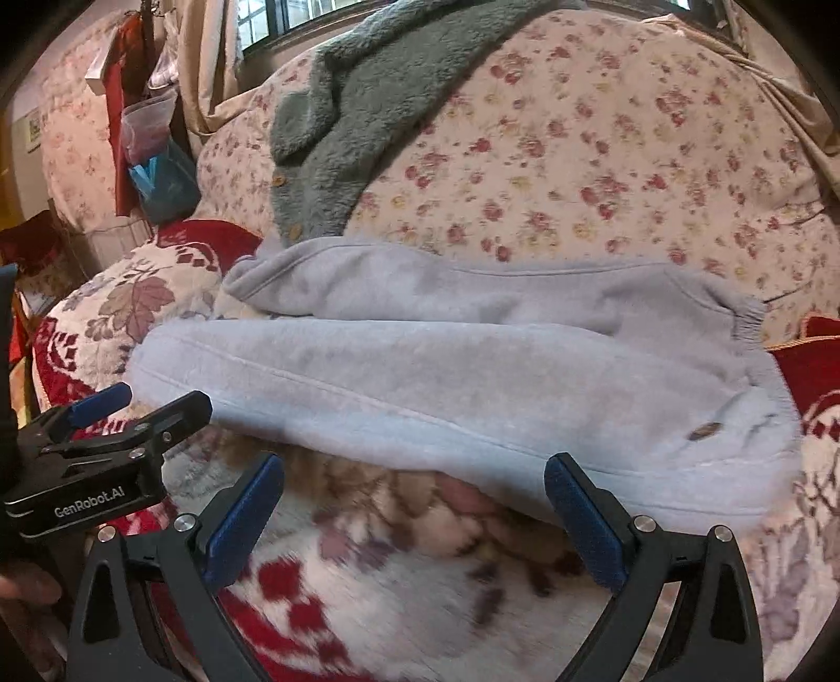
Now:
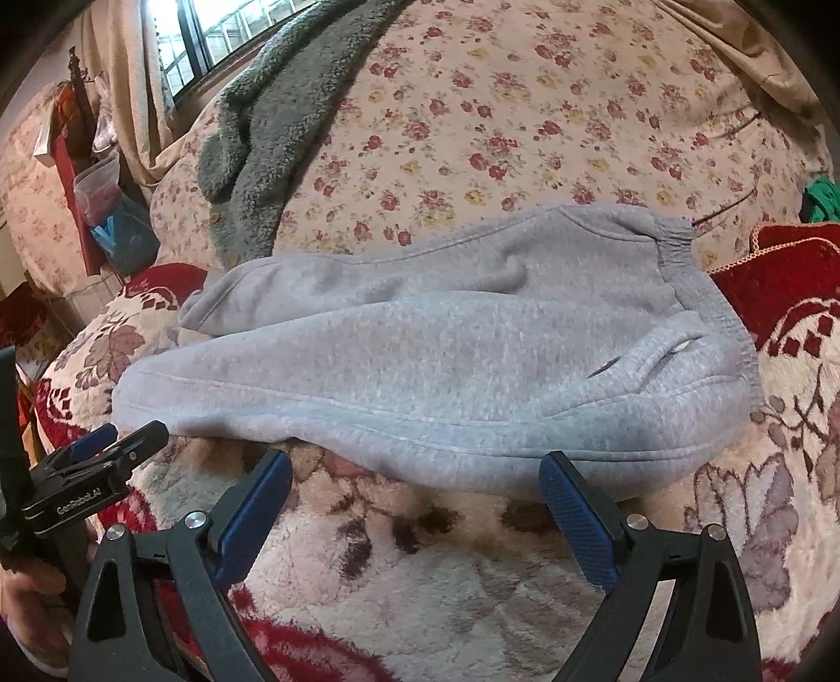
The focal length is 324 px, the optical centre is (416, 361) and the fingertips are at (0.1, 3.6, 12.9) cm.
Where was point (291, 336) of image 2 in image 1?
[413, 342]
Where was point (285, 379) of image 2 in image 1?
[392, 389]
